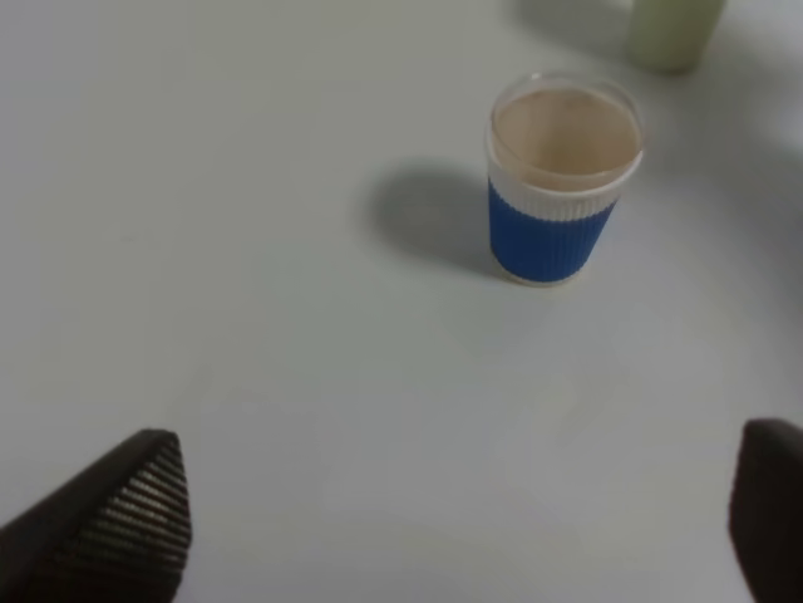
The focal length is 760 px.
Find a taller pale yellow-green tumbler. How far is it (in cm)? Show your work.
Pixel: (670, 30)
Endpoints: (629, 35), (710, 35)
Size in the image = 710 - 629 = 81 px
Real size: about 3.1 cm
Depth = focal length * real size / size in the image = 760 * 3.1 / 81 = 29.1 cm
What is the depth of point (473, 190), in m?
0.290
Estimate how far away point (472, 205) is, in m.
0.286
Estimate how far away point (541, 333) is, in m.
0.256
